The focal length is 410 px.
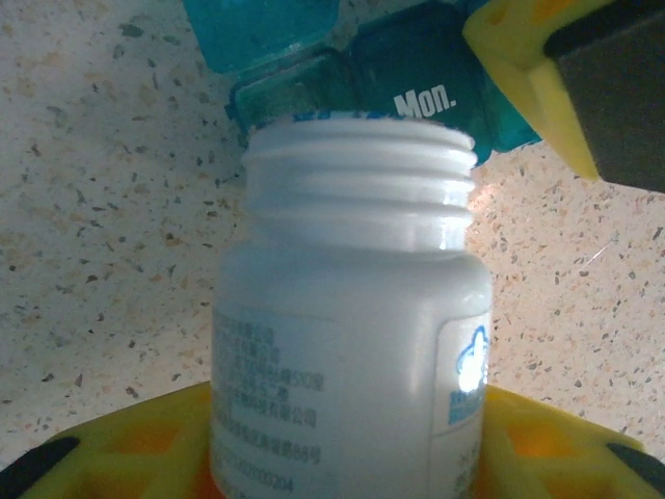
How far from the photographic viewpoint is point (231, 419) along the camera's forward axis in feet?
0.198

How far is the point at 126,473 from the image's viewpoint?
0.057 m

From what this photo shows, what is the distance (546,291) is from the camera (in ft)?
0.473

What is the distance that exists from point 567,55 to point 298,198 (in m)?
0.043

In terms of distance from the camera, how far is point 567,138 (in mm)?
73

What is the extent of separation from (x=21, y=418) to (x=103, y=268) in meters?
0.049

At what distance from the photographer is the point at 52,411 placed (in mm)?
113

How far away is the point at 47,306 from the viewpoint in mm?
106

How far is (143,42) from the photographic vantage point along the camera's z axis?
3.86 inches

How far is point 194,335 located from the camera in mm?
118

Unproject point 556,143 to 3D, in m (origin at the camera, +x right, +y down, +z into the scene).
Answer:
(0.044, -0.021, 0.079)

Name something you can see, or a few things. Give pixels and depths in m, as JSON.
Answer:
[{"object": "white pill bottle", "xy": [349, 343], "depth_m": 0.054}, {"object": "teal pill box", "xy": [416, 93], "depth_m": 0.097}]

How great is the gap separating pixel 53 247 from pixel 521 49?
0.376ft

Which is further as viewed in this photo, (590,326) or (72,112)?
(590,326)

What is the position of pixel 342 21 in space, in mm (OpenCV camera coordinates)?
(3, -61, 108)

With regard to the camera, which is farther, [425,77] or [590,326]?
[590,326]

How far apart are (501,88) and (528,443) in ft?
0.238
